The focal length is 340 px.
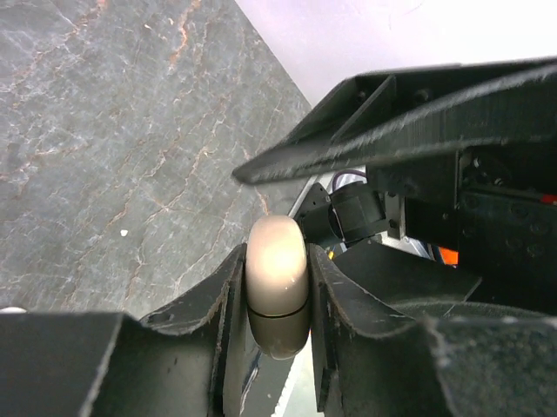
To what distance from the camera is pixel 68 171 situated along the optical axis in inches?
12.76

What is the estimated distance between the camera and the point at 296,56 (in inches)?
26.29

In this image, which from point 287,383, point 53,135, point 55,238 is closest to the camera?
point 55,238

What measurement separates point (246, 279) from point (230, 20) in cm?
59.0

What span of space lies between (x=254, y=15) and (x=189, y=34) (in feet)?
0.647

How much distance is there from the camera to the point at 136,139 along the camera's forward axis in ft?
1.268

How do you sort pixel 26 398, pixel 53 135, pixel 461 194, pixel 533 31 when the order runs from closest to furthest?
pixel 26 398 → pixel 461 194 → pixel 53 135 → pixel 533 31

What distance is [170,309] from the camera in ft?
0.266

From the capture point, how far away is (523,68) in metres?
0.108

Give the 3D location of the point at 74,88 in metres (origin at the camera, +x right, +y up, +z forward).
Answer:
(-0.219, 0.128, 0.353)

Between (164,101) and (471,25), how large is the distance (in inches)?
19.61

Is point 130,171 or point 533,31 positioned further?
point 533,31

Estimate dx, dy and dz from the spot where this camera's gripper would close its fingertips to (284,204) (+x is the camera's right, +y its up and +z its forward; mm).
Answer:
(3, 27, 383)

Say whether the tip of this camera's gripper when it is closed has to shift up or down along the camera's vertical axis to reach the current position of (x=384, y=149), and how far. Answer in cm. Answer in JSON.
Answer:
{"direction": "up", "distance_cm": 3.9}

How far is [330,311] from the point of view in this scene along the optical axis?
0.084m

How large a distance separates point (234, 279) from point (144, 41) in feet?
1.454

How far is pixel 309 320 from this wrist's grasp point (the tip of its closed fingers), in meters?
0.035

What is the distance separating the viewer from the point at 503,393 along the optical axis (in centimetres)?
3.0

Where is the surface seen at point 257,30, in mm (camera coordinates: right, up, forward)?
(-51, 350, 661)

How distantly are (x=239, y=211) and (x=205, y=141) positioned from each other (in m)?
0.106

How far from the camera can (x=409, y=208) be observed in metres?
0.190

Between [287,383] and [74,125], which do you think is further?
[287,383]

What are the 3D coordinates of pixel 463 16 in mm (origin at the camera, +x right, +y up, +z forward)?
(290, 312, 544)

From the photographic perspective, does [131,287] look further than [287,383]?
No

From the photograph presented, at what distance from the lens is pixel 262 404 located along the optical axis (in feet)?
1.280

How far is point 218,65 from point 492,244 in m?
0.486

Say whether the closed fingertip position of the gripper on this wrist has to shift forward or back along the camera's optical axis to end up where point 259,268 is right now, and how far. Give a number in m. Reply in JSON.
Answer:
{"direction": "back", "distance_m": 0.034}
